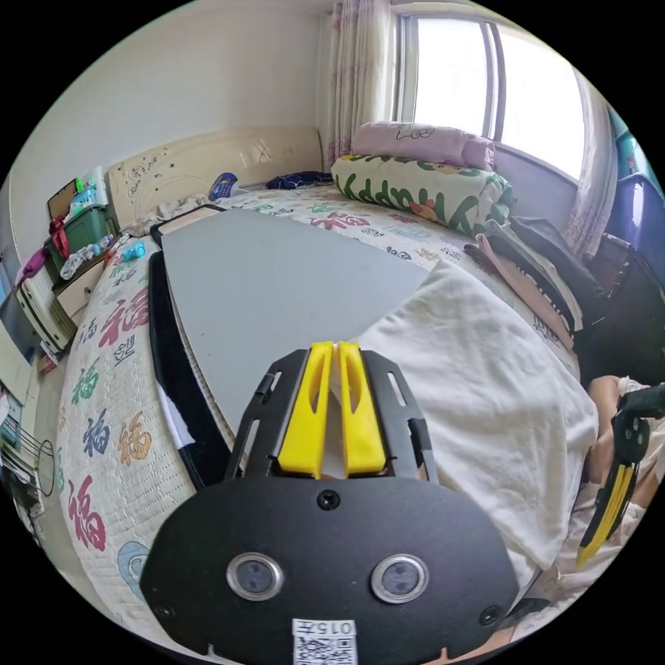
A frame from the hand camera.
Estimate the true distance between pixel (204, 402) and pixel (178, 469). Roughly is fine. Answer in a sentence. The 3D distance between pixel (204, 402) and pixel (178, 469) comes to 10 centimeters.
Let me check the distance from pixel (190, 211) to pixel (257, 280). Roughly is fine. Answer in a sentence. Pixel (257, 280) lies at a distance from pixel (190, 211) of about 145 centimeters.
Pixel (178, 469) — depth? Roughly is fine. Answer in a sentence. From where the picture was taken, pixel (178, 469) is about 18 centimeters away.
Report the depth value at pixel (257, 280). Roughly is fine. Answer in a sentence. In camera coordinates, pixel (257, 280) has a depth of 44 centimeters.
